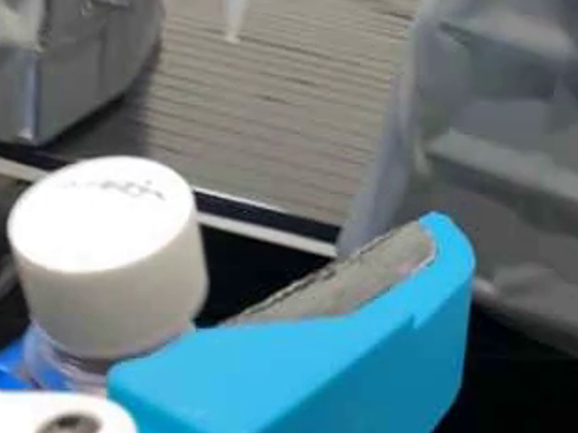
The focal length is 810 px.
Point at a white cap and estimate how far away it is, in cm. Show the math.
Pixel: (103, 236)
Edges: (21, 280), (198, 235)
Size in the image = √((198 - 21)² + (280 - 235)²) = 183 px
Actual size ≈ 3.7 cm
Distance = focal length · actual size / size in the image = 810 · 3.7 / 183 = 16.4 cm
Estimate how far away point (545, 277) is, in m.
0.228
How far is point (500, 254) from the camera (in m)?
0.229
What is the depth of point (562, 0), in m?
0.199
